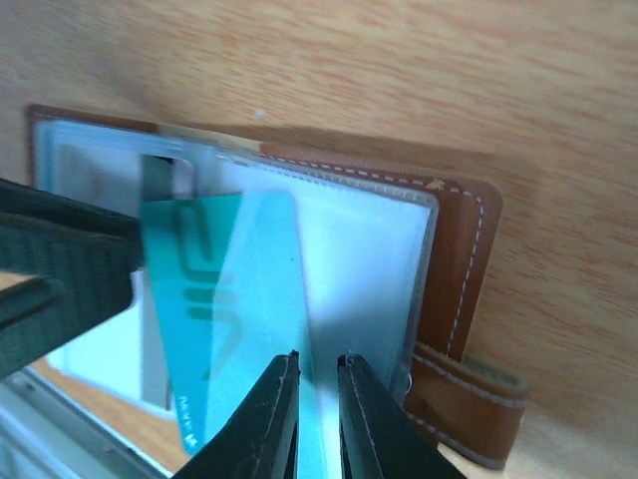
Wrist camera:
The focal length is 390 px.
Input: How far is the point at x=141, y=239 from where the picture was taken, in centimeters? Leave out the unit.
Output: 11.7
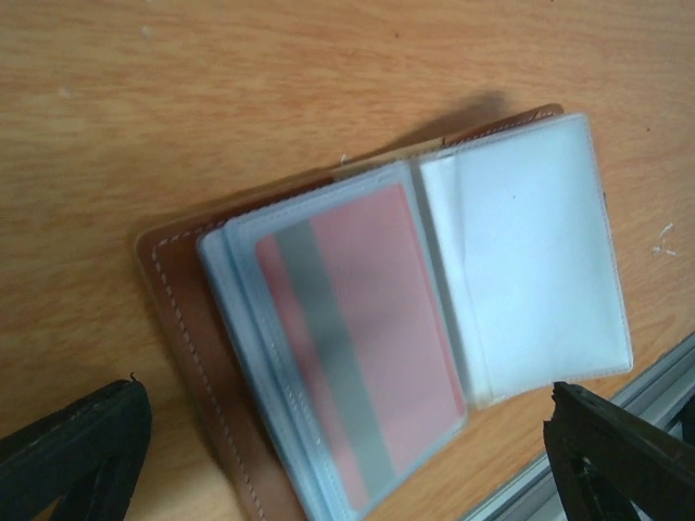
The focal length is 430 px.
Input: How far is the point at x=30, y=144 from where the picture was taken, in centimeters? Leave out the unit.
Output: 8.6
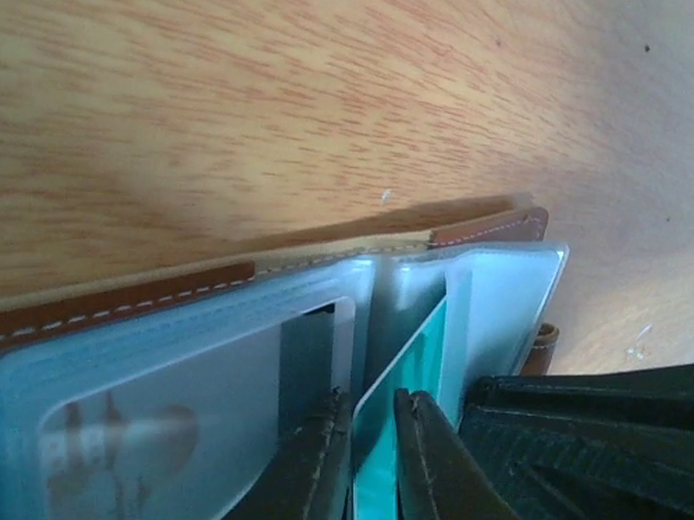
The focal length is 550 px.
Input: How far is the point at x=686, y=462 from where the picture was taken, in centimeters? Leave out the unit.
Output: 11.3
